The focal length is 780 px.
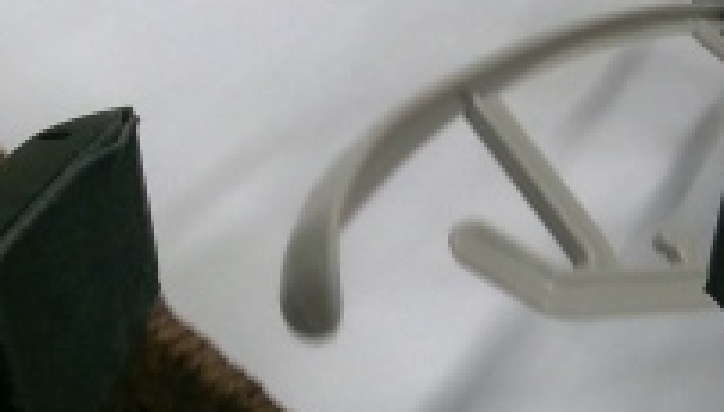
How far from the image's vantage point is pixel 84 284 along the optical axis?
8.8cm

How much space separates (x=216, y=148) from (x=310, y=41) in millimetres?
72

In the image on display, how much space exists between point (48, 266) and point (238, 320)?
194 mm

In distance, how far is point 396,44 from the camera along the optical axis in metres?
0.356

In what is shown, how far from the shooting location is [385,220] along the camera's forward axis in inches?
11.90

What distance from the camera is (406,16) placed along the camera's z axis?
0.367 metres

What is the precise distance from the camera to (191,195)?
297 millimetres

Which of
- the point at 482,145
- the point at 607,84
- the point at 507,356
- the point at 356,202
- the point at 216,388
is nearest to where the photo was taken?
the point at 216,388

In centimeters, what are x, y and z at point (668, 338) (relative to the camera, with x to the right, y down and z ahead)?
(11.7, 5.1, 29.1)

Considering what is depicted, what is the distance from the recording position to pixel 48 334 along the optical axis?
0.263ft

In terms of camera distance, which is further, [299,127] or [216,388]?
[299,127]

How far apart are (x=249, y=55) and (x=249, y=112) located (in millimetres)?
32

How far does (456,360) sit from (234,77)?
151 millimetres

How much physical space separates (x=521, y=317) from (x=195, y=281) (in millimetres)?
120

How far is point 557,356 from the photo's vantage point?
11.02 inches

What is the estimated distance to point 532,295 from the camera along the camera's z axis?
0.960 feet

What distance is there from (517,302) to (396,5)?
0.521ft

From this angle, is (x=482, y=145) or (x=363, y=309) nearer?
(x=363, y=309)

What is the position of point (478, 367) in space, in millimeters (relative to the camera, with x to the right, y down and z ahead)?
(41, 57, 274)

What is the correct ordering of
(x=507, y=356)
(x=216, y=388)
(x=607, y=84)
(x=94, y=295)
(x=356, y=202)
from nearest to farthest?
(x=94, y=295) < (x=216, y=388) < (x=507, y=356) < (x=356, y=202) < (x=607, y=84)

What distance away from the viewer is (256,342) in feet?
0.877

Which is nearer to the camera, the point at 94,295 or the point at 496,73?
the point at 94,295

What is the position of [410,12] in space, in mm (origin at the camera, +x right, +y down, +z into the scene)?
(23, -91, 369)
